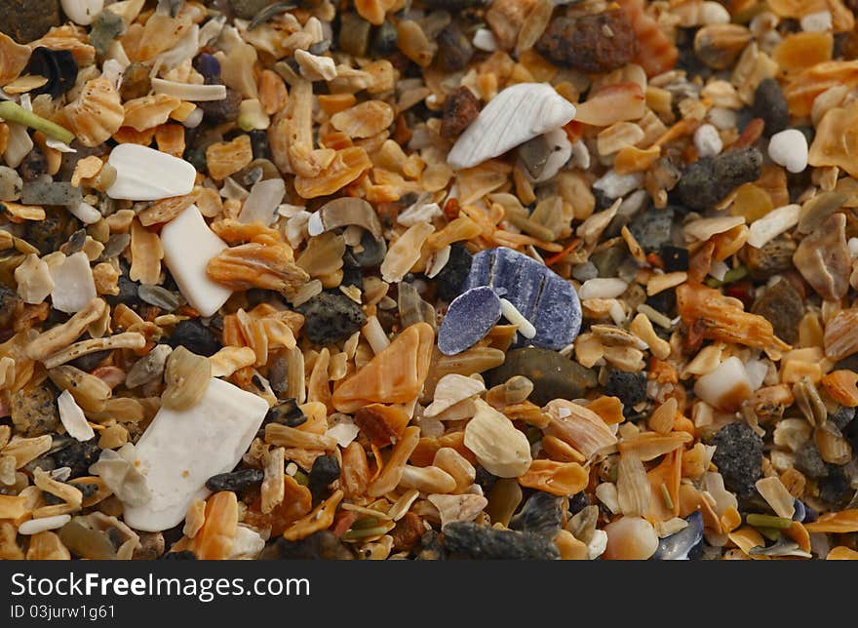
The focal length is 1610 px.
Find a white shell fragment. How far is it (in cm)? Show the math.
Pixel: (193, 451)
Edges: (129, 524), (244, 391)
Span in the image = sqrt((244 - 129)^2 + (524 - 391)^2) = 176 px
Physical span: about 1.3 cm
Depth = focal length * physical span / span in the image = 1610 * 1.3 / 176 = 11.9 cm
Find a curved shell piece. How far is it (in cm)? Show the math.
Pixel: (511, 123)
Edges: (447, 159), (561, 96)
Span in the image = sqrt((561 - 447)^2 + (159 - 96)^2) = 130 px
Physical span: about 1.0 cm
Depth = focal length * physical span / span in the image = 1610 * 1.0 / 130 = 12.4 cm
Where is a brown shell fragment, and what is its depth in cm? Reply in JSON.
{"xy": [723, 320], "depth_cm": 12.5}
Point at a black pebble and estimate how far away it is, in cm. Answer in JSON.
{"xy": [496, 543], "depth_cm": 11.3}
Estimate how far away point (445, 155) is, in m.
0.130
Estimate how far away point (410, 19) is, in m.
0.132
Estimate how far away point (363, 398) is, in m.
0.119
